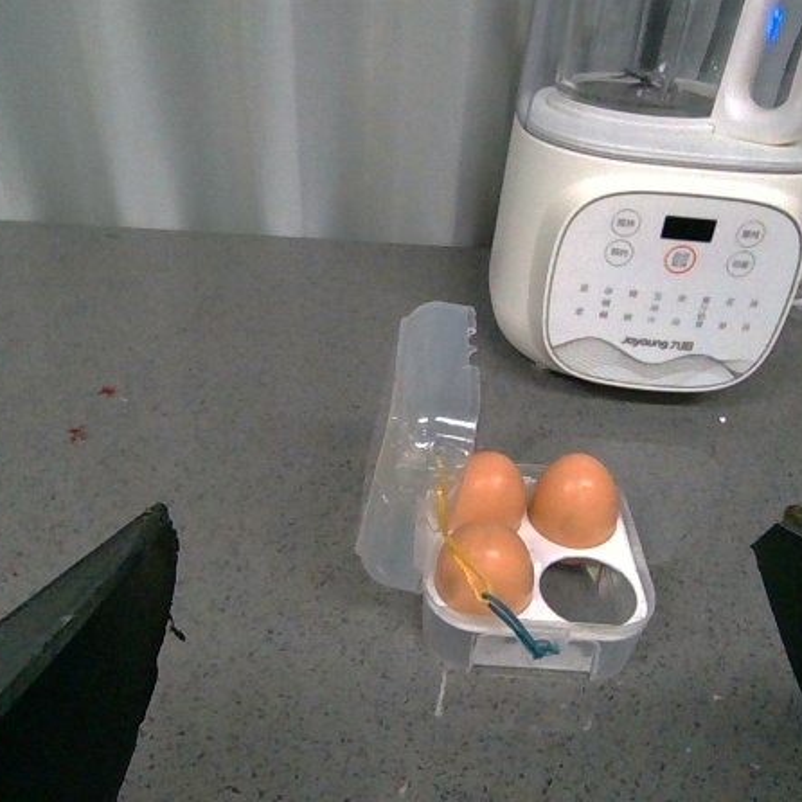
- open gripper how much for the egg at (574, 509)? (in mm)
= 40
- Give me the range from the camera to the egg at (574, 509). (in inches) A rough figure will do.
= 13
